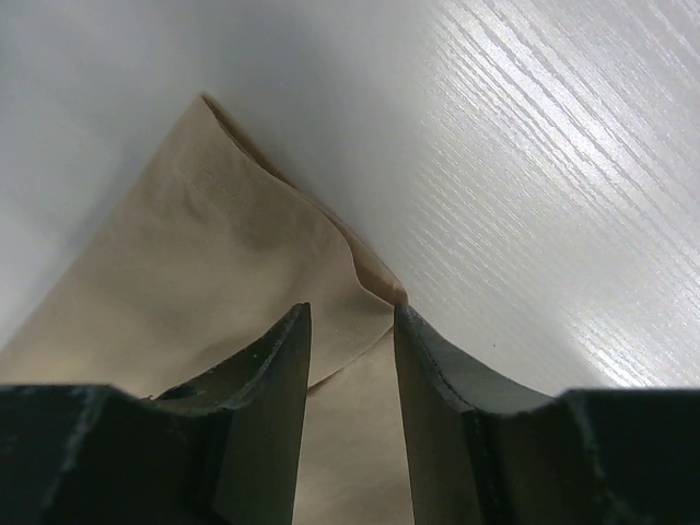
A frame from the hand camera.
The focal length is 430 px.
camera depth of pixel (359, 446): 8.2 inches
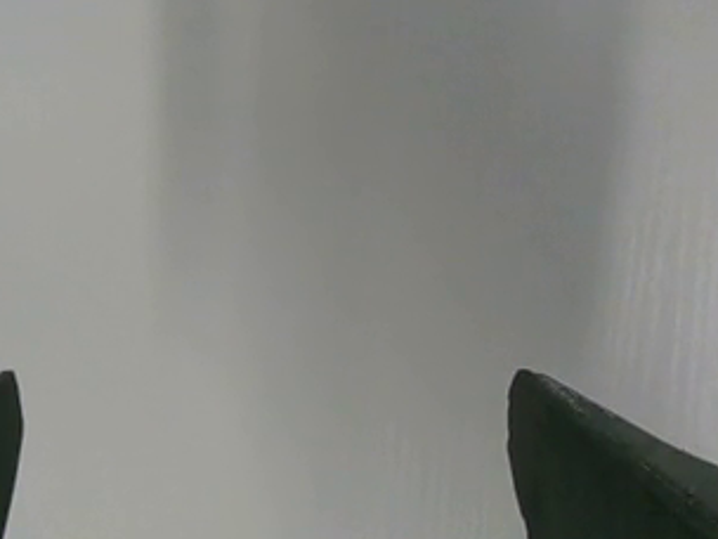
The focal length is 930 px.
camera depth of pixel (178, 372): 13.5 inches
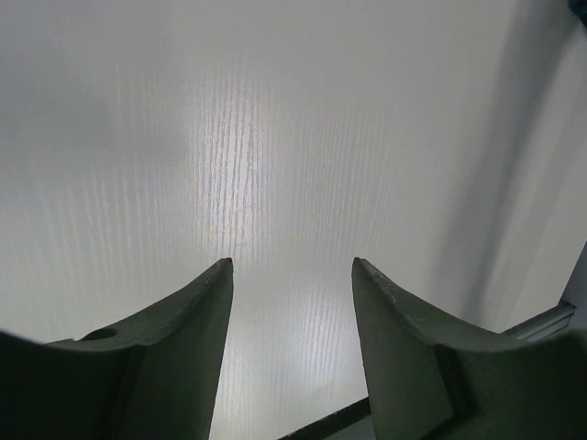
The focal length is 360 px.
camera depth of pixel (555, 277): 22.3 inches
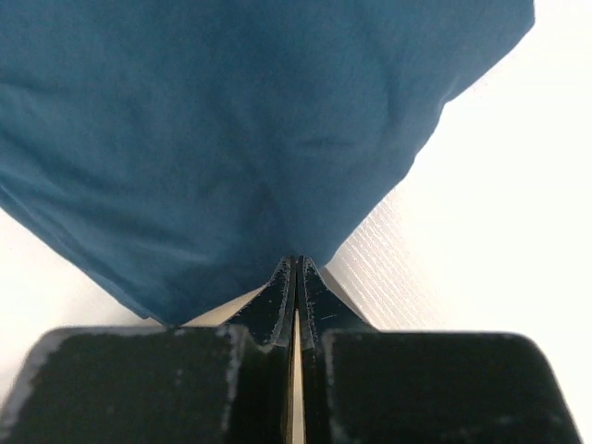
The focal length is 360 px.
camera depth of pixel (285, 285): 4.3 inches
